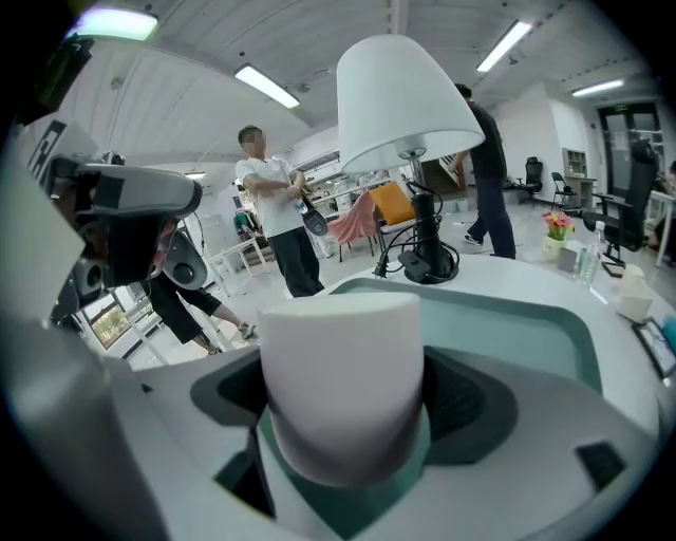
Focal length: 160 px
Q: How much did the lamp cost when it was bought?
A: I can't tell what the lamp cost from a photo.
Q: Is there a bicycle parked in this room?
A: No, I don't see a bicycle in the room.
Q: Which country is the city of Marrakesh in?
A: Marrakesh is in Morocco.
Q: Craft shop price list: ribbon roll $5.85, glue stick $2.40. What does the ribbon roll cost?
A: $5.85
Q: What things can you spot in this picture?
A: I can see a white cup-like object in a gripper, a lamp, a green tray, a white table, flowers, a clear bottle, chairs, a robot arm and some people.
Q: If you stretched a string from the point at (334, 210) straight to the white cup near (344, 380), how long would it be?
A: About 150.6 inches.
